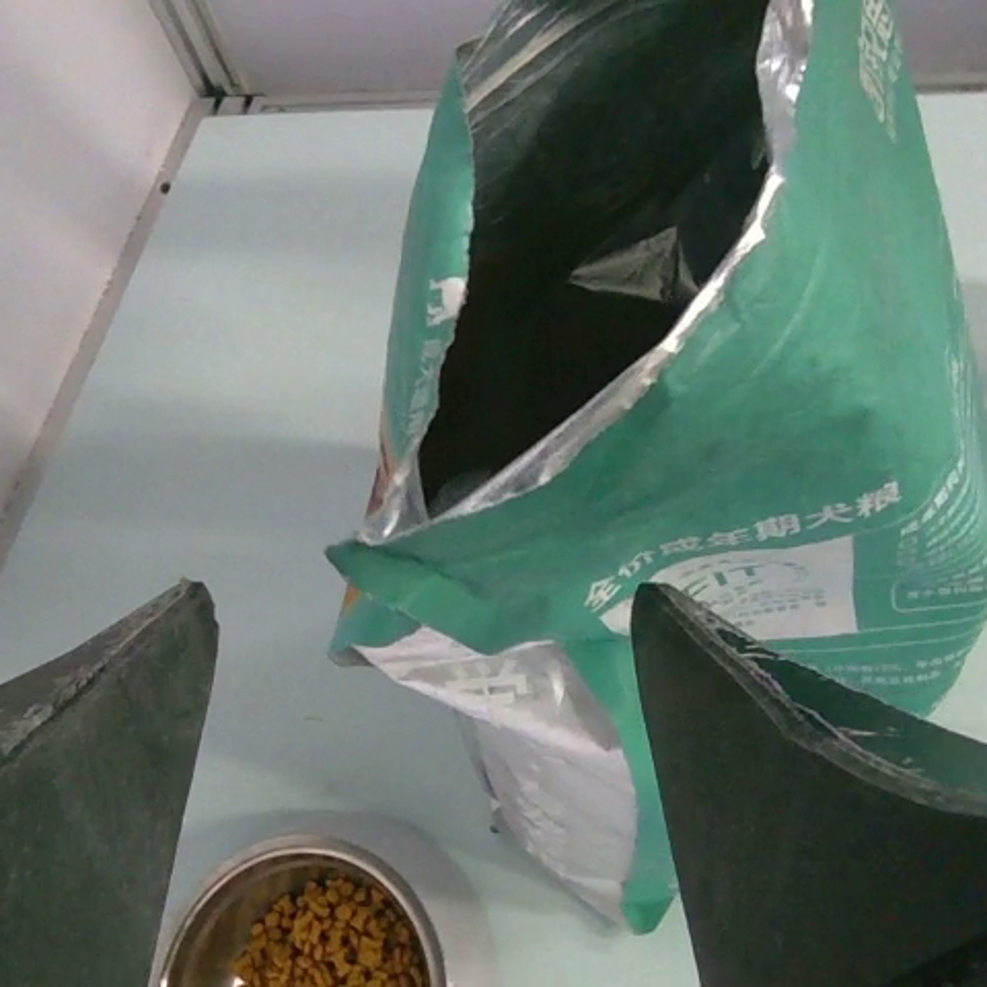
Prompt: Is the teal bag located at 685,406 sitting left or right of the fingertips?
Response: Right.

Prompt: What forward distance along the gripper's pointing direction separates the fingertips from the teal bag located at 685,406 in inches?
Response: ~0.6 inches.

